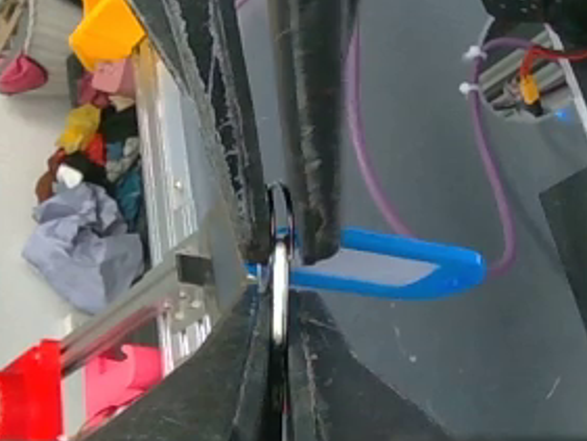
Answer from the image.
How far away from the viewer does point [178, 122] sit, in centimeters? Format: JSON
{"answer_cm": 90.6}
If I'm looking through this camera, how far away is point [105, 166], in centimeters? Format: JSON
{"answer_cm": 259.7}
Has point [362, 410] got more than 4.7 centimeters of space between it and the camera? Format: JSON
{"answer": true}
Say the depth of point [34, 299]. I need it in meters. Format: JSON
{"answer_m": 2.493}
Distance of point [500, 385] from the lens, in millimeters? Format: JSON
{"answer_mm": 540}
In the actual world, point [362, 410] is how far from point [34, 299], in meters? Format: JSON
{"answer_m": 2.542}
